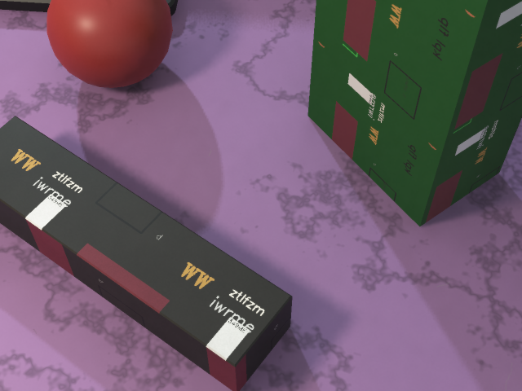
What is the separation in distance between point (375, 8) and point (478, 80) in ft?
0.20

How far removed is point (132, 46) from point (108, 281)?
14.6cm

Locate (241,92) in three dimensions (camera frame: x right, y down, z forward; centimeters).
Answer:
(-1.2, -6.6, 51.5)

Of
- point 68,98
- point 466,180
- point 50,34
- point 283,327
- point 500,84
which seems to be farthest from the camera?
point 68,98

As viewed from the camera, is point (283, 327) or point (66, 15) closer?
point (283, 327)

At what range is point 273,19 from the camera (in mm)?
553

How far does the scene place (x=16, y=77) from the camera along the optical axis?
1.714ft

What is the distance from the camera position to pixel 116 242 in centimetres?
41.1

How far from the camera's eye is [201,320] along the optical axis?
386mm

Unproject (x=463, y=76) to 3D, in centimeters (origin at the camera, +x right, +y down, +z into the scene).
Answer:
(8.9, -5.2, 35.6)

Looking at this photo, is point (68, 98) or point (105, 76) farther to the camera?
point (68, 98)

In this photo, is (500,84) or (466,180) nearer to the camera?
(500,84)

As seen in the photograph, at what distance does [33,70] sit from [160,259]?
19.2cm

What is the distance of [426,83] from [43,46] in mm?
276

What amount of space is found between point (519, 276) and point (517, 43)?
0.14 metres

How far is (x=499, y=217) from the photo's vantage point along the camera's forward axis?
1.513ft

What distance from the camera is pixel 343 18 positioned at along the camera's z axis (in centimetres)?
41.3

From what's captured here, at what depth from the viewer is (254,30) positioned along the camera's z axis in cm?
54.7

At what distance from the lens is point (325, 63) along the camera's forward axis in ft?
1.48

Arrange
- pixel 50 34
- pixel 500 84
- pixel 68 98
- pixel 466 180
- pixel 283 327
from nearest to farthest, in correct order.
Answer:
pixel 500 84 < pixel 283 327 < pixel 466 180 < pixel 50 34 < pixel 68 98

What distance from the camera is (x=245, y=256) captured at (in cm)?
44.7

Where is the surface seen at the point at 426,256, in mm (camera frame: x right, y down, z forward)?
(91, 33, 447)

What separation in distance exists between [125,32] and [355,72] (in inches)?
5.35
